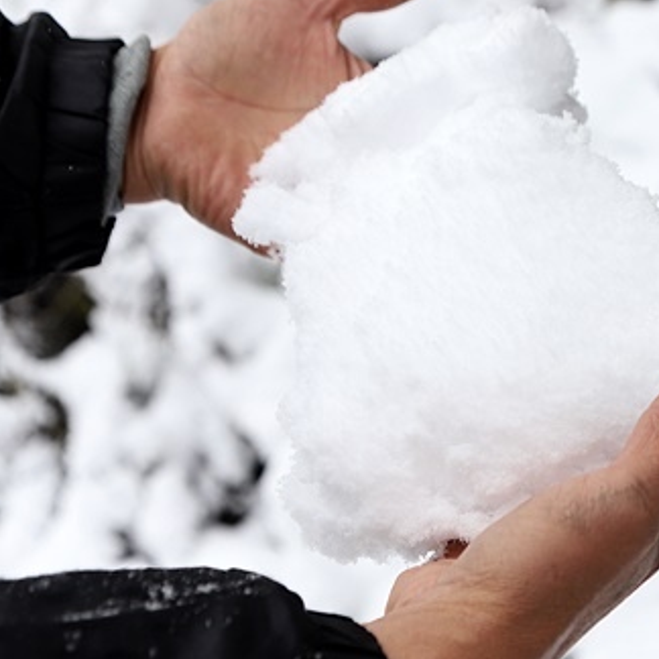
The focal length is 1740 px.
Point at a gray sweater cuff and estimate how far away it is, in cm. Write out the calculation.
Location: (123, 114)
Opposite edges: (106, 218), (139, 37)
Apparent size = √((139 − 106)² + (218 − 37)²) = 184 px
Real size ≈ 7.2 cm
Distance from the camera = focal length × real size ÷ apparent size = 1740 × 7.2 ÷ 184 = 68.1 cm
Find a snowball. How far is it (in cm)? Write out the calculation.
Location: (466, 291)
Opposite edges: (446, 540), (491, 19)
Apparent size = √((491 − 446)² + (540 − 19)²) = 523 px
Real size ≈ 17.1 cm
Distance from the camera = focal length × real size ÷ apparent size = 1740 × 17.1 ÷ 523 = 56.9 cm
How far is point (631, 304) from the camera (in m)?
0.563
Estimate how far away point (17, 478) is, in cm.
88.1
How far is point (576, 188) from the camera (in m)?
0.588
